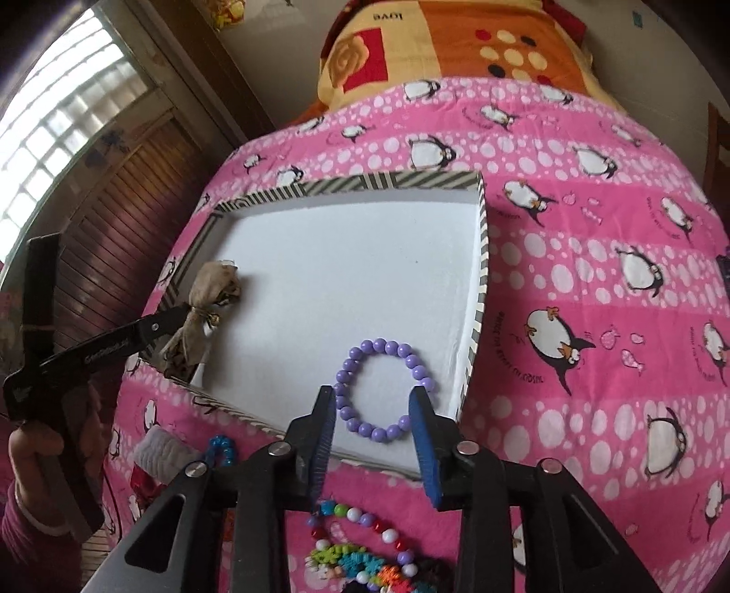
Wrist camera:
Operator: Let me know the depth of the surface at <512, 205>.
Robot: 21.5 centimetres.
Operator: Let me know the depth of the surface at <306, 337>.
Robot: 21.9 centimetres.
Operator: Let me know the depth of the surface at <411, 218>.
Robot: 23.8 centimetres.
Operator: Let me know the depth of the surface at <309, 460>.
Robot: 7.3 centimetres.
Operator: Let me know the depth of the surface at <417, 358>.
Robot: 17.7 centimetres.
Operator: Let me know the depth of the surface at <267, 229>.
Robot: 30.1 centimetres.
